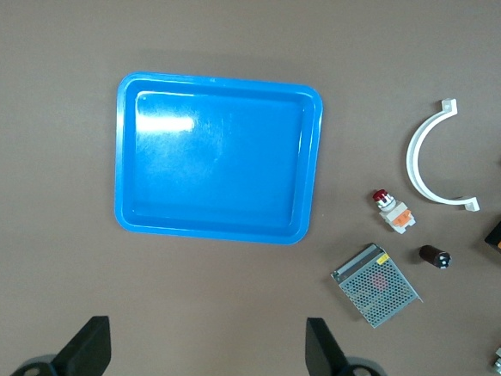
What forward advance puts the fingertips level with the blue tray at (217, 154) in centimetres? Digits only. 42.6
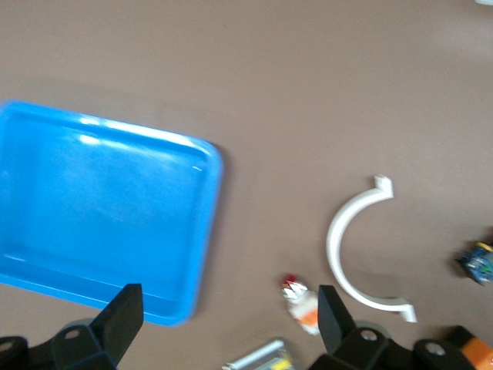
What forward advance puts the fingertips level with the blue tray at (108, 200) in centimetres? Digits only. 27.4
